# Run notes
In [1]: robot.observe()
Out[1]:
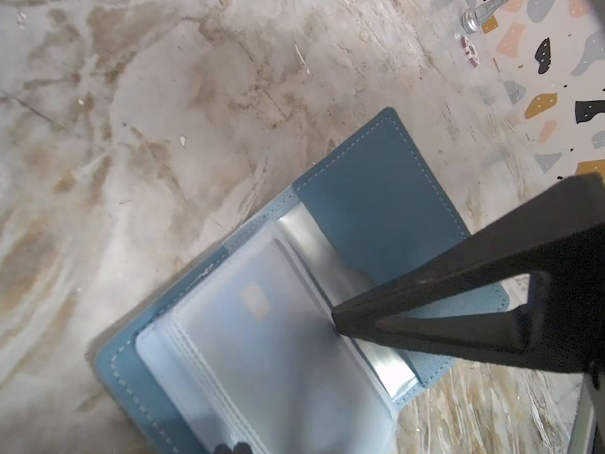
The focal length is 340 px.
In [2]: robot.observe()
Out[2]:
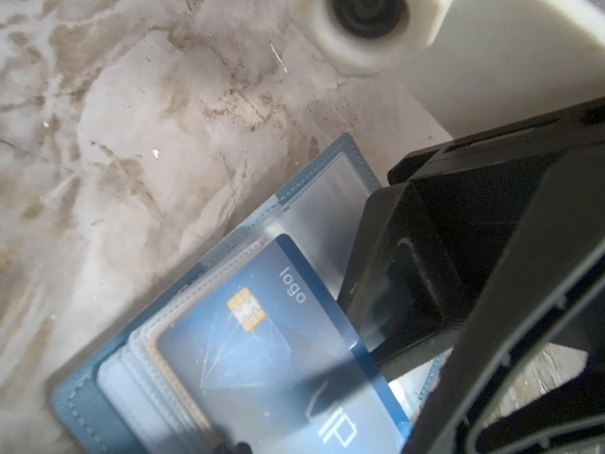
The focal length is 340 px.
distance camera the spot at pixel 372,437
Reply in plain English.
It's roughly 0.114 metres from the lens.

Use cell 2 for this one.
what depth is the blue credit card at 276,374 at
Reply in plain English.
It's about 0.099 metres away.

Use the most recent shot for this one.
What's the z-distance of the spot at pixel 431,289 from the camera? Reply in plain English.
That's 0.138 metres.

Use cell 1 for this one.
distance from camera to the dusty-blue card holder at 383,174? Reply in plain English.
It's roughly 0.157 metres from the lens.

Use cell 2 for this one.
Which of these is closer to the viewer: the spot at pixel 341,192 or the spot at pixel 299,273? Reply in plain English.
The spot at pixel 299,273 is nearer.

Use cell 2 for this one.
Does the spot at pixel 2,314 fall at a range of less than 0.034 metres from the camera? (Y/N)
N

